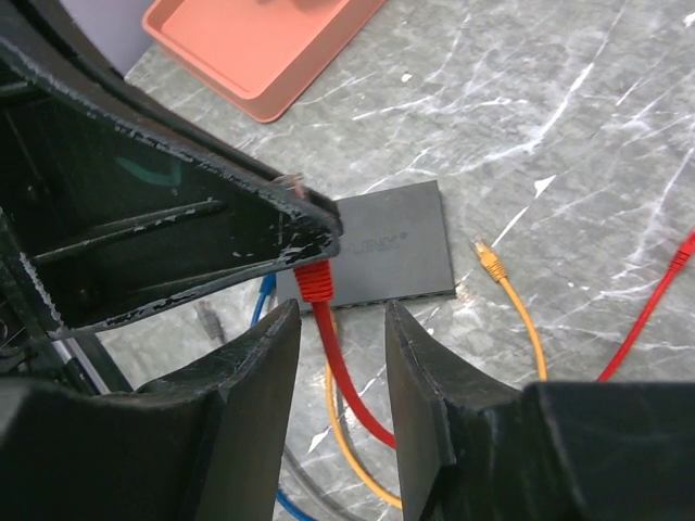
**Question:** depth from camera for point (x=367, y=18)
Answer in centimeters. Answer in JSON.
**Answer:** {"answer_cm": 46.4}

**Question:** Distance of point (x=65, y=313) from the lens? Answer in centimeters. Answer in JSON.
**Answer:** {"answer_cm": 11.4}

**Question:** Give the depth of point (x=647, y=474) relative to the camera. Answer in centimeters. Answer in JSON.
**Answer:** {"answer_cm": 3.0}

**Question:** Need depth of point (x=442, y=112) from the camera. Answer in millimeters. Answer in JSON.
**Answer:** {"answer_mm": 417}

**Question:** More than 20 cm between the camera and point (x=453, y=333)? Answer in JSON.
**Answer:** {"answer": true}

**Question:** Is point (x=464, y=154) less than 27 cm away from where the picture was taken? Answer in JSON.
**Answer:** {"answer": false}

